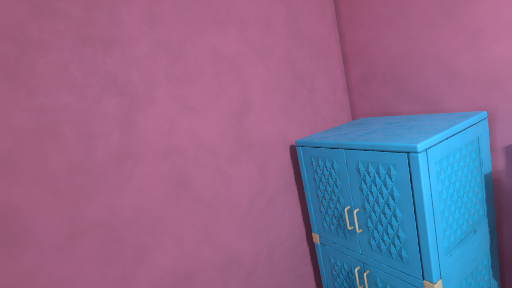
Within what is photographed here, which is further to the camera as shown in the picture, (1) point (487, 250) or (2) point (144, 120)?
(1) point (487, 250)

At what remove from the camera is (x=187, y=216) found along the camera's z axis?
1.58 metres

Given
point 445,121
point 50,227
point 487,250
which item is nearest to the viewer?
point 50,227

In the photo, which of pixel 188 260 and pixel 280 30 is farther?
pixel 280 30

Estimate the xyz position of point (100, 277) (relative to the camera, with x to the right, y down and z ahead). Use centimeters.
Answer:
(-74.4, 63.8, 136.1)

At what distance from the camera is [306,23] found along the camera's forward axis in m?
1.99

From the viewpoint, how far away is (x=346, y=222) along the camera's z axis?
5.127ft

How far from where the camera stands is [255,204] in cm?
181.2

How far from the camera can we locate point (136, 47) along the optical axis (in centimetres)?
141.3

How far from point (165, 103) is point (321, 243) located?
1.31 m

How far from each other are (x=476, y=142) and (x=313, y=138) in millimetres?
817

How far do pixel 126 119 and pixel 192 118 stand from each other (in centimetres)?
33.6

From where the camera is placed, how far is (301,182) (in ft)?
6.59

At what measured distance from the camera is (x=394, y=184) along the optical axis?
1290mm

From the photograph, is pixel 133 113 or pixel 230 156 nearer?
pixel 133 113

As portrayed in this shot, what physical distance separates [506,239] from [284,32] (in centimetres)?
178.9

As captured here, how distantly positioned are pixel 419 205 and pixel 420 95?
0.87 metres

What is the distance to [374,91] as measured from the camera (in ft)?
6.68

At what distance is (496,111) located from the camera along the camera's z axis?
148.2 centimetres

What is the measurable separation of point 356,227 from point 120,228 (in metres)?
1.21

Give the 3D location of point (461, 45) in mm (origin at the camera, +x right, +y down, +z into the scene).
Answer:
(1106, -530, 1532)

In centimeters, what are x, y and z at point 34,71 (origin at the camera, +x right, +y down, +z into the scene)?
(-93.8, -30.7, 120.5)

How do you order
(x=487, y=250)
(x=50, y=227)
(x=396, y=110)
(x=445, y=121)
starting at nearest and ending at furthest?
1. (x=50, y=227)
2. (x=445, y=121)
3. (x=487, y=250)
4. (x=396, y=110)
